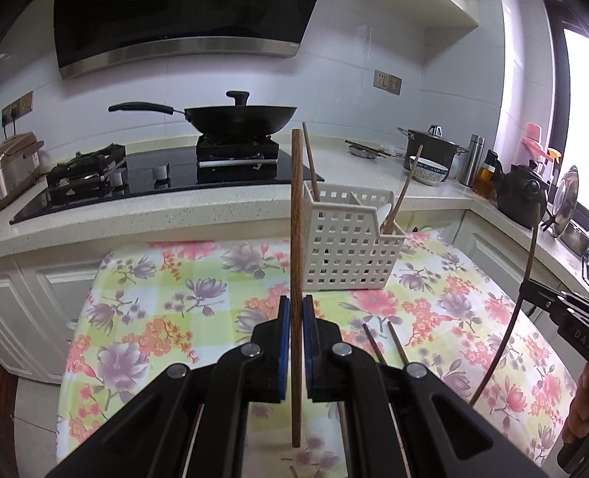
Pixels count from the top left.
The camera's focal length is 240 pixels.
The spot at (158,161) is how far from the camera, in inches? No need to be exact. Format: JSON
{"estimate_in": 22}
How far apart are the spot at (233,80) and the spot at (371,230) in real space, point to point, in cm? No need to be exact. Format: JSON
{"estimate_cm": 81}
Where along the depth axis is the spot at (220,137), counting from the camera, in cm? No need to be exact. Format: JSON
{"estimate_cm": 54}
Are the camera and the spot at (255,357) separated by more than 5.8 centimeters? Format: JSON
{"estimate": true}
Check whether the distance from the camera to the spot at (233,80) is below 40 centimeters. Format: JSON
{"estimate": false}
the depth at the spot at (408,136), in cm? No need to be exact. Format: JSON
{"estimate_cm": 75}
